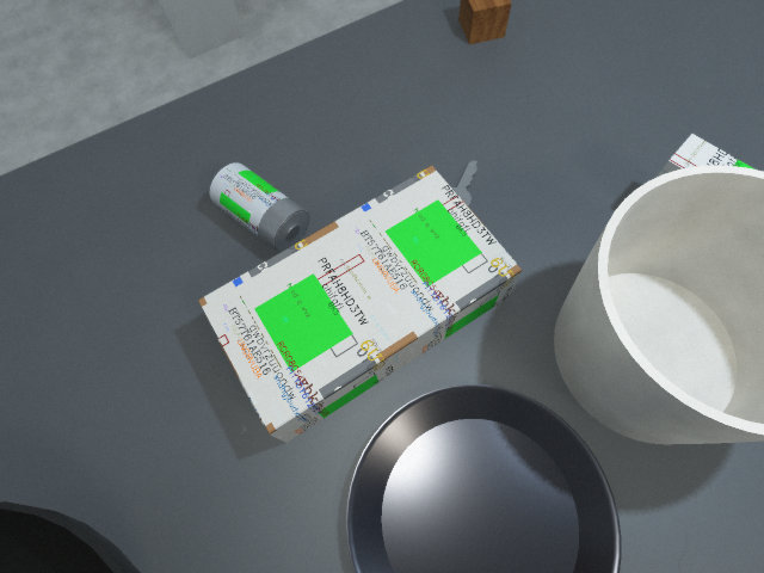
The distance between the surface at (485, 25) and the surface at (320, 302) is 270mm.
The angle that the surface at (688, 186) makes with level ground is 87 degrees.
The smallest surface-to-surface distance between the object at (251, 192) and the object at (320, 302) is 19mm.
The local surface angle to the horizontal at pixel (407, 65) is 0 degrees.
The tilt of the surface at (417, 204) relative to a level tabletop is 0 degrees.
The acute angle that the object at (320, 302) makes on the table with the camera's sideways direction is 33 degrees.
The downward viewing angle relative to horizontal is 67 degrees.
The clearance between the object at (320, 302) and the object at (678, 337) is 28mm.
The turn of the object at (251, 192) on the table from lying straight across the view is 39 degrees.
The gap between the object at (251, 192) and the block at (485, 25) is 204mm.
